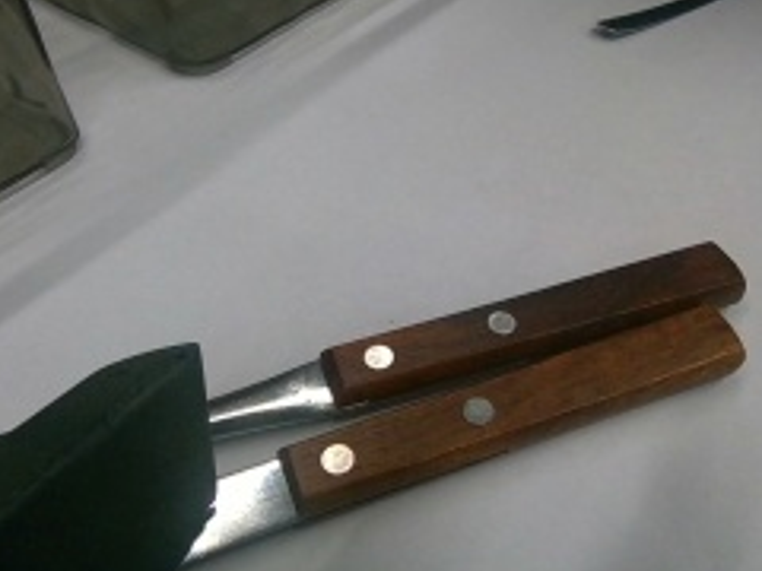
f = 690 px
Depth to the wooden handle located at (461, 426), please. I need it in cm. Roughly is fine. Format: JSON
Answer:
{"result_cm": 13}
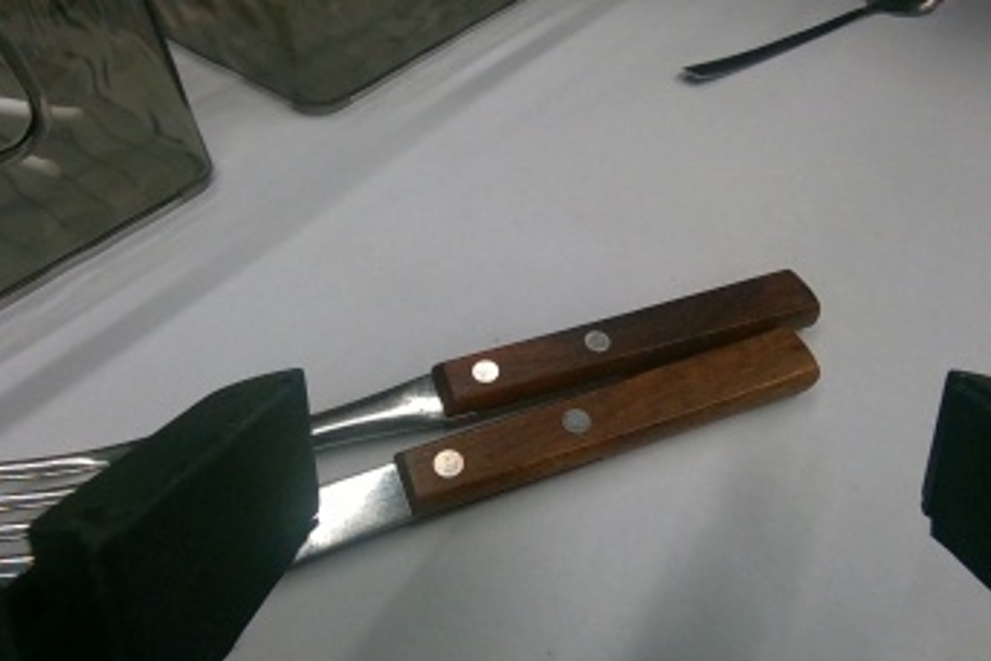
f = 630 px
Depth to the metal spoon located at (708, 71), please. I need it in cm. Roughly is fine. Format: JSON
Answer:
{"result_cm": 24}
